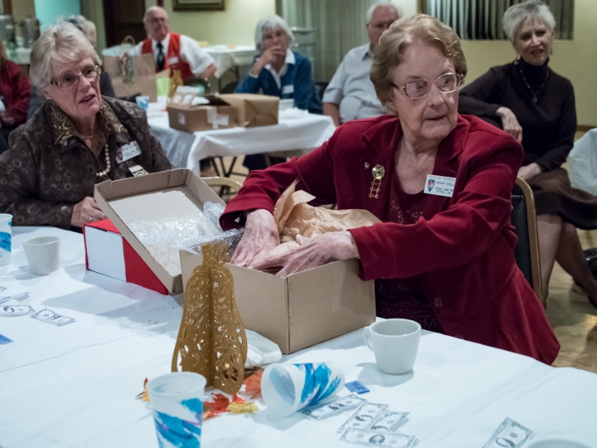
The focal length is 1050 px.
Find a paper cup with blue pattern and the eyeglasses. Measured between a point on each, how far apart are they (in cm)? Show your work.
Paper cup with blue pattern: pixel (299, 386), depth ≈ 138.9 cm
Eyeglasses: pixel (425, 85), depth ≈ 189.4 cm
Difference in the image plane ≈ 51.4 cm
Depth difference = 189.4 − 138.9 = 50.5 cm
Straight-line distance = √(difference in the image plane² + depth difference²) = √(51.4² + 50.5²) = 72.1 cm
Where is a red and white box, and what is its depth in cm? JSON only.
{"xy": [117, 256], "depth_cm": 193.7}
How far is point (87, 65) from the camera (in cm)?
249.5
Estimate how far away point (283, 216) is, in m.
1.867
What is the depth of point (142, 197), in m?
1.987
